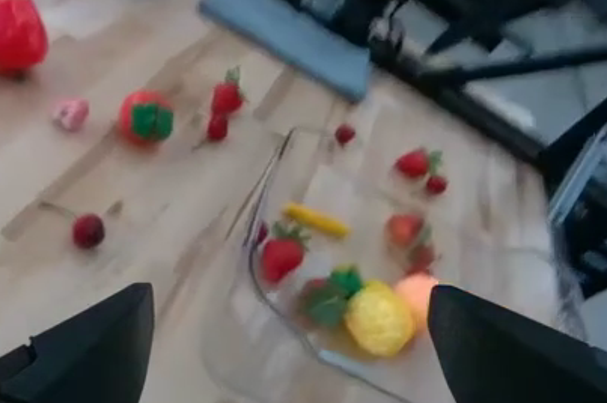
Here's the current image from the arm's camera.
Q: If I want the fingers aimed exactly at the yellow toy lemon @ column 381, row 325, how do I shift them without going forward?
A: Right: 8.8 centimetres and down: 14.3 centimetres
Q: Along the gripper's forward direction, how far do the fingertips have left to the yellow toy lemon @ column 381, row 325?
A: 22.0 centimetres
